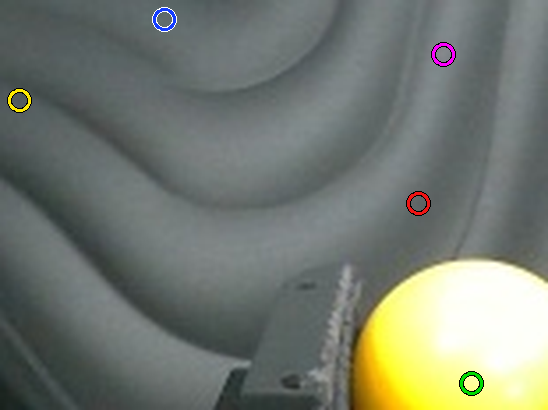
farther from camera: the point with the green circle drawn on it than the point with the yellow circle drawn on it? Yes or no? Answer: no
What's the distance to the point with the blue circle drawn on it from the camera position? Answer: 195 millimetres
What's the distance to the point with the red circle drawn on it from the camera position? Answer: 156 millimetres
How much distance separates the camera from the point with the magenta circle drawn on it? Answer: 174 millimetres
